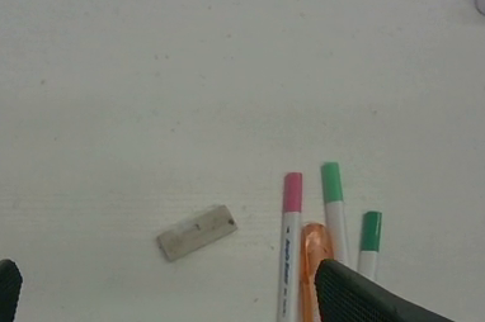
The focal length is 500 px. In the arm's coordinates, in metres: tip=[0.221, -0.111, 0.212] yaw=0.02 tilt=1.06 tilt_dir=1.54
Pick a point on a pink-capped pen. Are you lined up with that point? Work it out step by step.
Pink-capped pen: pixel (290, 255)
Spot straight below the gripper: (146, 310)
Error right in the picture ≈ 0.103 m
Error up in the picture ≈ 0.040 m
Picture right, in the arm's axes = (cos(yaw), sin(yaw)) = (cos(0.02), sin(0.02)) = (1.000, 0.020)
Picture up, in the arm's axes = (-sin(yaw), cos(yaw)) = (-0.020, 1.000)
Move = error right * picture right + error up * picture up = 0.103 * (1.000, 0.020) + 0.040 * (-0.020, 1.000) = (0.102, 0.042) m
Goal = tip + move = (0.221, -0.111) + (0.102, 0.042) = (0.323, -0.069) m
Distance to move = sqrt(0.102^2 + 0.042^2) = 0.110 m
Lined up (within 0.02 m)? 0.110 >= 0.02, so no
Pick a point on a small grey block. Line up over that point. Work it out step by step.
Small grey block: pixel (196, 233)
Spot straight below the gripper: (146, 310)
Error right in the picture ≈ 0.034 m
Error up in the picture ≈ 0.053 m
Picture right, in the arm's axes = (cos(yaw), sin(yaw)) = (cos(0.02), sin(0.02)) = (1.000, 0.020)
Picture up, in the arm's axes = (-sin(yaw), cos(yaw)) = (-0.020, 1.000)
Move = error right * picture right + error up * picture up = 0.034 * (1.000, 0.020) + 0.053 * (-0.020, 1.000) = (0.033, 0.054) m
Goal = tip + move = (0.221, -0.111) + (0.033, 0.054) = (0.254, -0.057) m
Distance to move = sqrt(0.033^2 + 0.054^2) = 0.063 m
Lined up before the move (within 0.02 m)? 0.063 >= 0.02, so no
